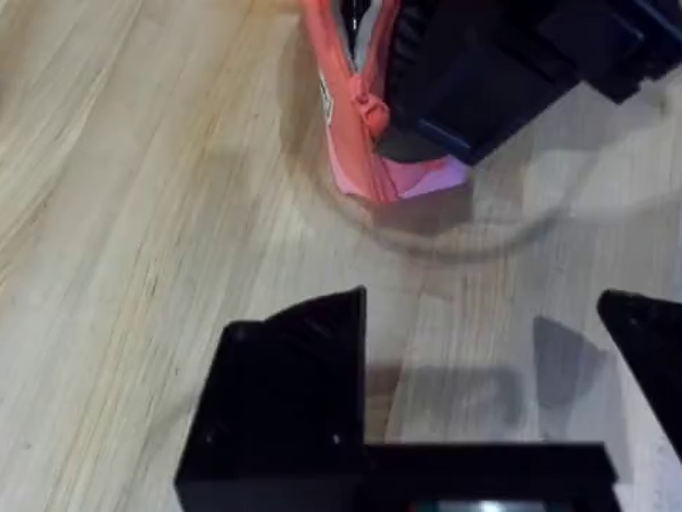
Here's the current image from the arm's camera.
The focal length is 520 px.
**Question:** Find which of the surface at [33, 88] and the bag at pixel [370, 142] lies farther from the camera.
**Answer:** The surface at [33, 88], it's more distant.

**Question:** What's the distance to the surface at [131, 243] from the camera position, in m?
**Answer:** Roughly 0.307 meters.

**Question:** How far away from the viewer does the surface at [375, 282] sit, in m?
**Answer:** Approximately 0.291 meters.

**Question:** Can you tell how far the surface at [41, 54] is from the camera, in m?
**Answer:** The camera is 0.352 meters from the surface at [41, 54].

**Question:** If you stretched a string from the surface at [375, 282] straight to the surface at [33, 88], how long would it be, in m?
**Answer:** approx 0.255 meters

**Question:** Distance from the bag at pixel [370, 142] to the surface at [87, 457], in m?
**Answer:** That's roughly 0.216 meters.

**Question:** Nearer to camera: the surface at [336, 218], or the surface at [2, 49]?
**Answer:** I'd say the surface at [336, 218].

**Question:** camera to the surface at [87, 457] distance pls
In m, please.
**Answer:** About 0.273 meters from the camera.

